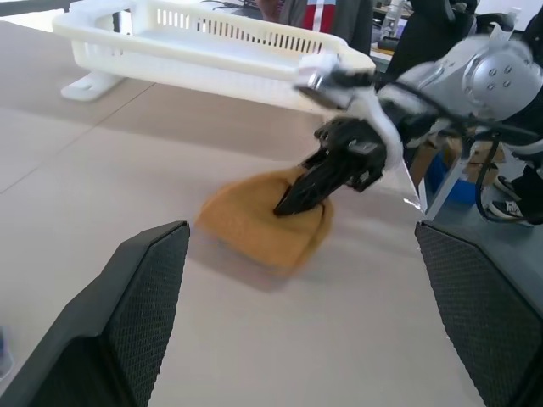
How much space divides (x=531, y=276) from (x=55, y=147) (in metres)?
0.399

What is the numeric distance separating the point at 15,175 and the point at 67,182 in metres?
0.046

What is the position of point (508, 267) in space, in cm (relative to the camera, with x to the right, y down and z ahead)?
(4.8, 1.3, 6.7)

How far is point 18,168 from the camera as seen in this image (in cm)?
30.8

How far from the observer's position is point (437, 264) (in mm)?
87

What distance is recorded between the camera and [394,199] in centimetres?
36.2

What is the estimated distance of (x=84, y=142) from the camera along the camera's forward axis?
1.177ft

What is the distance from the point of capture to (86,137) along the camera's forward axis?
367 mm

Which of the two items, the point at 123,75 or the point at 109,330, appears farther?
the point at 123,75

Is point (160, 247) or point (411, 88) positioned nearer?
point (160, 247)

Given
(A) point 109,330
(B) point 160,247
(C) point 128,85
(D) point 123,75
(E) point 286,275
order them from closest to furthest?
(A) point 109,330 → (B) point 160,247 → (E) point 286,275 → (D) point 123,75 → (C) point 128,85

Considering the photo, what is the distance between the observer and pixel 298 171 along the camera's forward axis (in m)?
0.281

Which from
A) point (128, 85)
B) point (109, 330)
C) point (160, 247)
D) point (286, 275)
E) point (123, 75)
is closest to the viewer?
point (109, 330)

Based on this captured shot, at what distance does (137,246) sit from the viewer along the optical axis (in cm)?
7.7

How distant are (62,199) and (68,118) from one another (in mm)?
164

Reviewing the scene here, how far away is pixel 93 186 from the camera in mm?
301

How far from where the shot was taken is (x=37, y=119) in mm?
385

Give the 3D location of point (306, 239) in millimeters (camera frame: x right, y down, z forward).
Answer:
(27, 26, 259)

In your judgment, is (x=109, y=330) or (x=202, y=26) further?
(x=202, y=26)

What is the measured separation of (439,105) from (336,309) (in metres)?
0.177

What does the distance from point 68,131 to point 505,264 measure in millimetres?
421

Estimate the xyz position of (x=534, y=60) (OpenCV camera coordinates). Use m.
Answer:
(0.204, -0.113, 0.256)

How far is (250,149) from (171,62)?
0.420 feet
